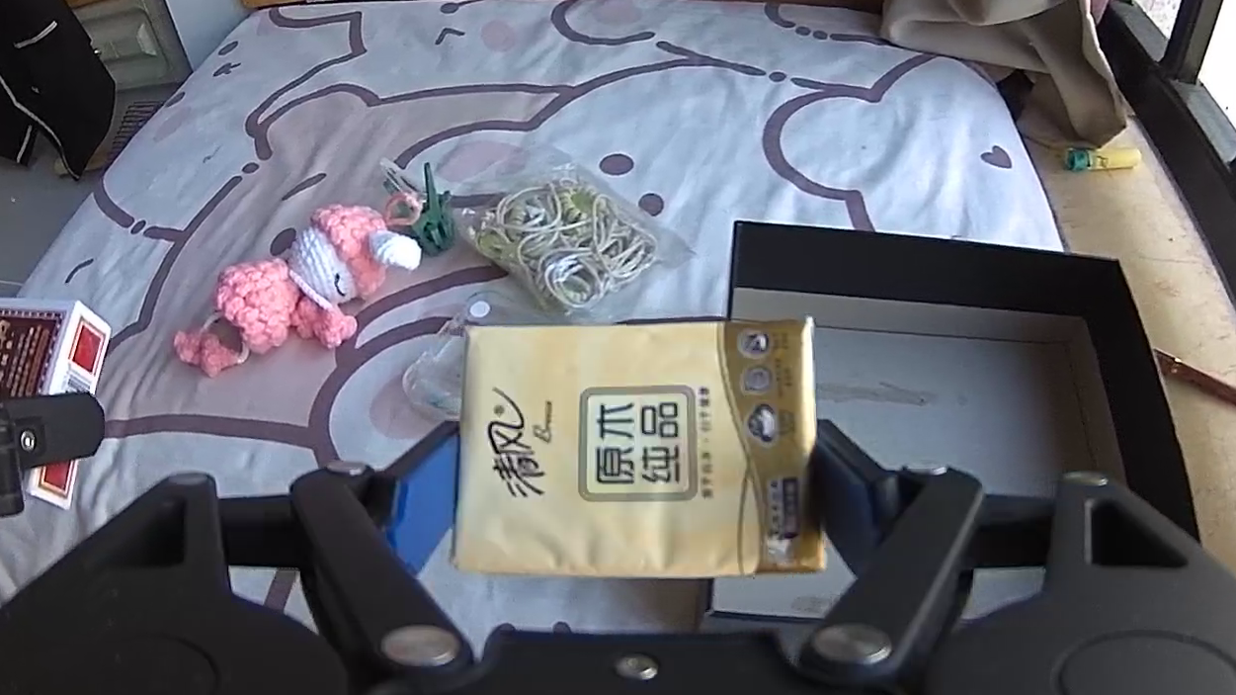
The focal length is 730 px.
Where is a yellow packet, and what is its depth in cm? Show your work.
Position in the image: (613, 448)
Endpoints: (461, 453), (812, 447)
Apparent size = √((812 - 461)² + (453 - 447)²) = 351 px
Actual size ≈ 6.2 cm
Distance from the camera = focal length · actual size / apparent size = 730 · 6.2 / 351 = 12.9 cm
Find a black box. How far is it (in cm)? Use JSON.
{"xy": [1002, 363], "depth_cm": 33.8}
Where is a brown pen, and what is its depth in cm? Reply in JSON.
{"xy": [1216, 386], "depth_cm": 37.0}
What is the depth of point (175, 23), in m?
0.703
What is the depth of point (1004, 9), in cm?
49.5
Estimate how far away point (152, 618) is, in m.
0.050
